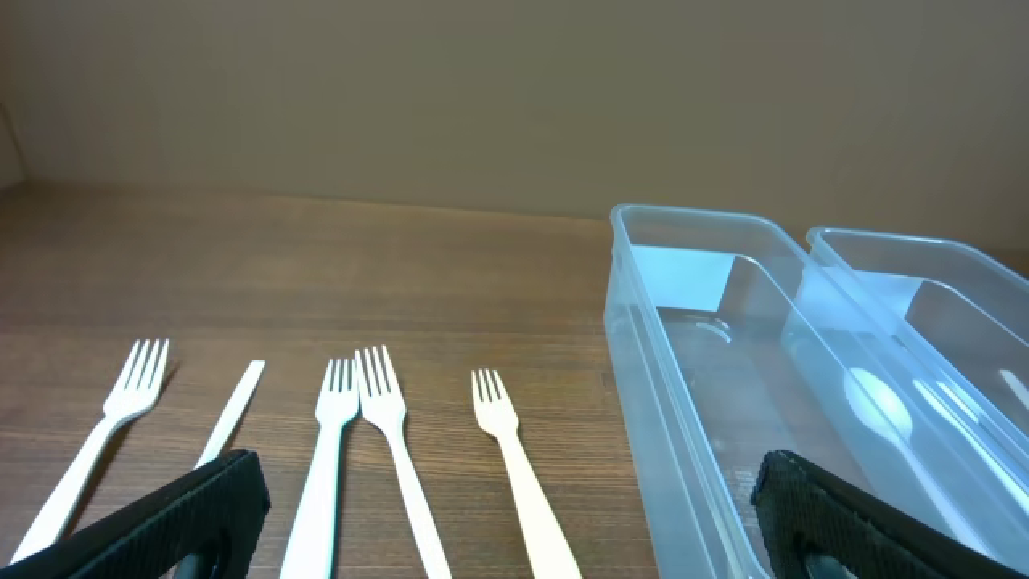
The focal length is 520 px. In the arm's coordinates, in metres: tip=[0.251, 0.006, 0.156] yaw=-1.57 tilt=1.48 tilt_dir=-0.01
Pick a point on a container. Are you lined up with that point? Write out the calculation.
Container: pixel (759, 364)
Going straight down, the gripper lands: below the image
Offset right in the image: about 0.210 m
Offset up in the image: about 0.258 m
Image right, in the arm's axes = (cos(yaw), sin(yaw)) = (cos(-1.57), sin(-1.57)) = (0.001, -1.000)
Image up, in the arm's axes = (-sin(yaw), cos(yaw)) = (1.000, 0.001)
Move = offset right * image right + offset up * image up = 0.210 * (0.001, -1.000) + 0.258 * (1.000, 0.001) = (0.258, -0.210) m
Target = tip + move = (0.251, 0.006) + (0.258, -0.210) = (0.509, -0.204) m
Length of the move = sqrt(0.258^2 + (-0.210)^2) = 0.333 m
Lined up (within 0.02 m)? 0.333 >= 0.02, so no
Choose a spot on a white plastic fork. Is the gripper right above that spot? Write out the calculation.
White plastic fork: pixel (131, 401)
Going straight down, the gripper lands: below the image
Offset right in the image: about -0.226 m
Offset up in the image: about 0.175 m
Image right, in the arm's axes = (cos(yaw), sin(yaw)) = (cos(-1.57), sin(-1.57)) = (0.001, -1.000)
Image up, in the arm's axes = (-sin(yaw), cos(yaw)) = (1.000, 0.001)
Move = offset right * image right + offset up * image up = -0.226 * (0.001, -1.000) + 0.175 * (1.000, 0.001) = (0.175, 0.226) m
Target = tip + move = (0.251, 0.006) + (0.175, 0.226) = (0.426, 0.232) m
Length of the move = sqrt(0.175^2 + 0.226^2) = 0.286 m
Lined up (within 0.02 m)? 0.286 >= 0.02, so no
